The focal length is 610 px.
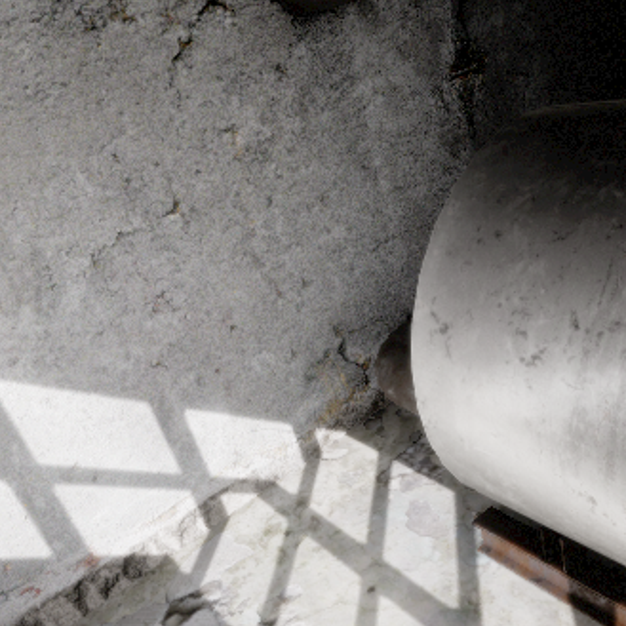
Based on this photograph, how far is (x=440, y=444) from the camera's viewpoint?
4738 millimetres

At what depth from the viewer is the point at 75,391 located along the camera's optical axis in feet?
19.8

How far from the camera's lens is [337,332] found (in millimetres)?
7675

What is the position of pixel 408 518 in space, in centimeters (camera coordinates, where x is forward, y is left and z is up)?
(630, -103, -218)

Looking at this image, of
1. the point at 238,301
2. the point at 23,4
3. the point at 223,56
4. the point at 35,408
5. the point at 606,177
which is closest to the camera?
the point at 606,177

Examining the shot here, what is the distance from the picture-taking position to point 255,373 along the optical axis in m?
7.11

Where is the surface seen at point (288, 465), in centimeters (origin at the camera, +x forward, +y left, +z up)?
(760, 27, -190)

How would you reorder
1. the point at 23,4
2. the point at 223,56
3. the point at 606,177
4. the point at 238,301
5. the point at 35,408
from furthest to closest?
the point at 238,301, the point at 223,56, the point at 35,408, the point at 23,4, the point at 606,177

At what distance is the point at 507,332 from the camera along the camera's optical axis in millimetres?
3805

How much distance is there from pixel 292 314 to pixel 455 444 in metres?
3.16

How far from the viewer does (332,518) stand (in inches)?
262

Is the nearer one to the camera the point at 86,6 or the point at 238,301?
the point at 86,6

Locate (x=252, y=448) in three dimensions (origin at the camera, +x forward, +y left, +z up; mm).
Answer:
(7257, 680, -1599)

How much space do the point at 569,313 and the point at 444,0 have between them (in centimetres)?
582

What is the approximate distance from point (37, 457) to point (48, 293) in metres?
1.53

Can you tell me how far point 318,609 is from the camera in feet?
18.4

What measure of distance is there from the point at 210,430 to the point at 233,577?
1.56 m

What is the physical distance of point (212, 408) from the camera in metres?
6.87

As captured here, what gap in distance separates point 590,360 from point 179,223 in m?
4.32

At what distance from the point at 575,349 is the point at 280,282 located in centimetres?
417

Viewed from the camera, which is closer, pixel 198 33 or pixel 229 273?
pixel 198 33

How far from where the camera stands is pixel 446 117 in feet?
26.5

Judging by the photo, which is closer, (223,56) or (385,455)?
(223,56)
